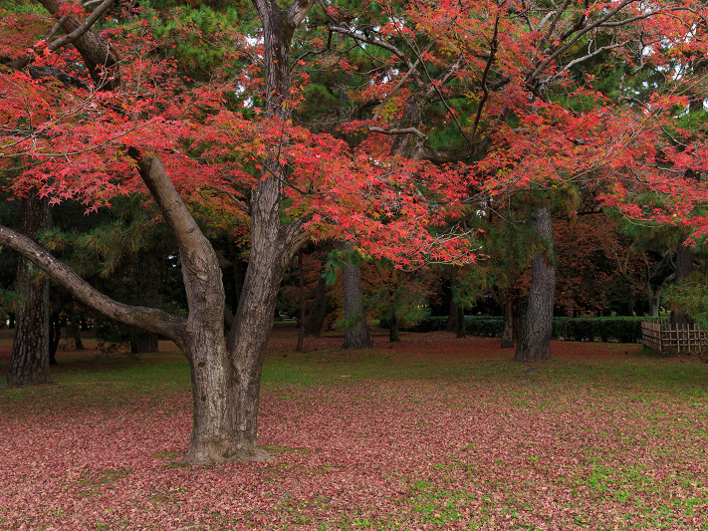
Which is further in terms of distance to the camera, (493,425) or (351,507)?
(493,425)

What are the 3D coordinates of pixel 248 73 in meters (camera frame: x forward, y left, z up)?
(9.39, 1.71, 3.12)

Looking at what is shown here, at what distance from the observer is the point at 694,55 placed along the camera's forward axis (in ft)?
29.5

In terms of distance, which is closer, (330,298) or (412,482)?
(412,482)

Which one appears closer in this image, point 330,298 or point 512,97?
point 512,97

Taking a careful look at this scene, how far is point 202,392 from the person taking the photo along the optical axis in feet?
18.3

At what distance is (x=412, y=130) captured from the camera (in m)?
6.70

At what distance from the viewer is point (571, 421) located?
7153 mm

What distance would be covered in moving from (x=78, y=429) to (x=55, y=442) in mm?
715

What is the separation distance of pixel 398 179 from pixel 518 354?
8810 millimetres

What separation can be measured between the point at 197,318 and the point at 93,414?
395cm

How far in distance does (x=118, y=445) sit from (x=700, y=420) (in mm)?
6923

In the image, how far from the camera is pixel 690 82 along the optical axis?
8.92 metres

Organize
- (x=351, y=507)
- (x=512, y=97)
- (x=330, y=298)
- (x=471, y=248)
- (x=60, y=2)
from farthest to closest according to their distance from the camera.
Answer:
(x=330, y=298) → (x=471, y=248) → (x=512, y=97) → (x=60, y=2) → (x=351, y=507)

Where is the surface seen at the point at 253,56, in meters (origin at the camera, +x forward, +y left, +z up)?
(9.37, 1.63, 3.39)

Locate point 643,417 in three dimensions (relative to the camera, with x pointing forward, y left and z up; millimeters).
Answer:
(7297, -3714, -1952)

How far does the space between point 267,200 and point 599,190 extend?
7.57m

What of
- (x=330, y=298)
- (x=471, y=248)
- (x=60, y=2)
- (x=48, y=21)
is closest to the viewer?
(x=60, y=2)

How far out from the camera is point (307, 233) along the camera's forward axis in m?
5.95

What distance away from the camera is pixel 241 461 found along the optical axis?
5.57 m

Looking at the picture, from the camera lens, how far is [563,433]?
6.56 m

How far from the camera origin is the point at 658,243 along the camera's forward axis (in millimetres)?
14215

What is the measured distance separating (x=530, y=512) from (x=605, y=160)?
14.5ft
